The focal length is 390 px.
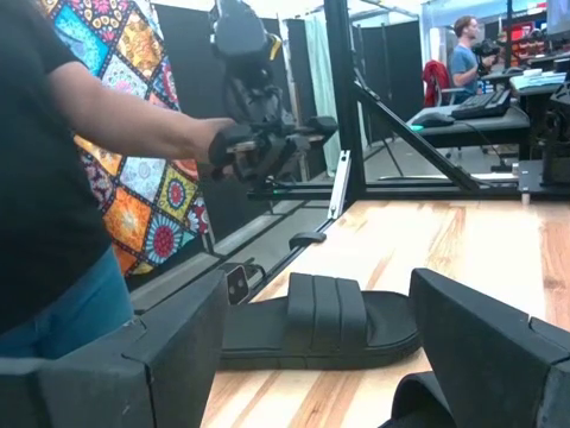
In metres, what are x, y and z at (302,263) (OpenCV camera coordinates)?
(0.026, 0.074, 0.580)

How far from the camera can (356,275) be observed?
0.517 meters

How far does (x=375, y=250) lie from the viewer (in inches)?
22.77

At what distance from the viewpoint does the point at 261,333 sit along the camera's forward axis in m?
0.394

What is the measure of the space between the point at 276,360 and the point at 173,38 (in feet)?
8.474

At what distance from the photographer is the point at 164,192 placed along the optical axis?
2.608 meters

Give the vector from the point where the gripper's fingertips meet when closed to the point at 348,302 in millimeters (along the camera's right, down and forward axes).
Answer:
(53, 69, 275)

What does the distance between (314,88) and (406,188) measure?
295.9cm

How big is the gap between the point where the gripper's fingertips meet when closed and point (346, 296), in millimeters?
300

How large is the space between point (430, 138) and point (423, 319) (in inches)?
43.99

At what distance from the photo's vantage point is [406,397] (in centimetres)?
25.1

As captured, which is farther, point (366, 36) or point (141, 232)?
point (366, 36)

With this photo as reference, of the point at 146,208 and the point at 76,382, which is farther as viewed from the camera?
the point at 146,208

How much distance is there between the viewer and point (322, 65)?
11.526ft

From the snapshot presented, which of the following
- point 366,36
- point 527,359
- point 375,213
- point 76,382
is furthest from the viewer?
point 366,36

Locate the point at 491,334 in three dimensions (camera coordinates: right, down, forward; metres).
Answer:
(0.038, 0.022, 0.071)

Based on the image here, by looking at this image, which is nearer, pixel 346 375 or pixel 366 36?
pixel 346 375

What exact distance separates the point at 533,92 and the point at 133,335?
1185 mm

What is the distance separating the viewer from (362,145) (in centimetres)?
79.3

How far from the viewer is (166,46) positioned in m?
2.468

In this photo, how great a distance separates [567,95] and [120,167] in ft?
7.561

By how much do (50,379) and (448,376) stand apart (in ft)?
0.262

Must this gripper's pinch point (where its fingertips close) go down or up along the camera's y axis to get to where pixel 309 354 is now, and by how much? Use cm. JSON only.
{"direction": "down", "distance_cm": 11.3}

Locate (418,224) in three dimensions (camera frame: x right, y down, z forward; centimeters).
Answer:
(22.3, 1.7, 64.4)

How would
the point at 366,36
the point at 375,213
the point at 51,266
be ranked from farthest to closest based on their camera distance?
the point at 366,36, the point at 375,213, the point at 51,266

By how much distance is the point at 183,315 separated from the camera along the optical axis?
0.244ft

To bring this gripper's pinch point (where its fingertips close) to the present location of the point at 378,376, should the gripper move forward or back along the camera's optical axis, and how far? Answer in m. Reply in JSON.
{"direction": "forward", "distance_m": 0.228}
